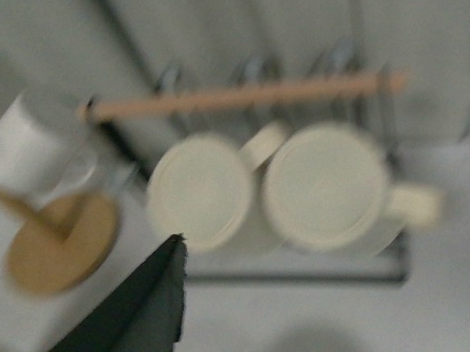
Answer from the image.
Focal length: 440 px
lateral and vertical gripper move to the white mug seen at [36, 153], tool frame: 0.207 metres left, 0.113 metres down
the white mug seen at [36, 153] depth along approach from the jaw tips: 0.218 metres
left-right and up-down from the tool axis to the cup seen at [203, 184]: 0.059 metres left, 0.089 metres down
